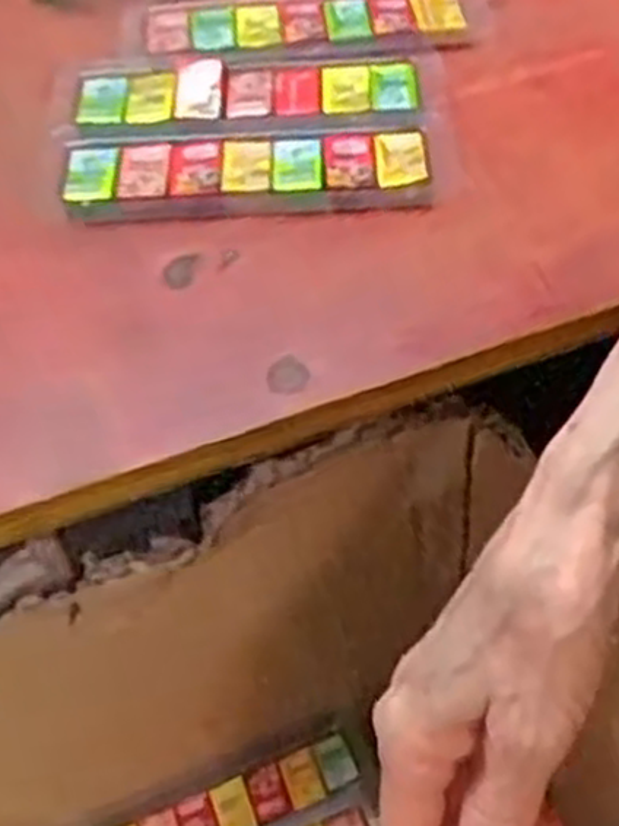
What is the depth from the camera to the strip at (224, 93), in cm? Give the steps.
Edge pixels: (73, 103), (418, 79)
Real span parallel to the image plane ≈ 12.1 cm
Span in the image = √((418 - 73)² + (103 - 79)²) = 346 px
Focal length ≈ 1070 px
Distance = focal length × real span / span in the image = 1070 × 12.1 / 346 = 37.4 cm
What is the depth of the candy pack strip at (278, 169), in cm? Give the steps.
Edge pixels: (57, 183), (450, 164)
Real span parallel to the image plane ≈ 13.1 cm
Span in the image = √((450 - 57)² + (183 - 164)²) = 393 px
Distance = focal length × real span / span in the image = 1070 × 13.1 / 393 = 35.7 cm
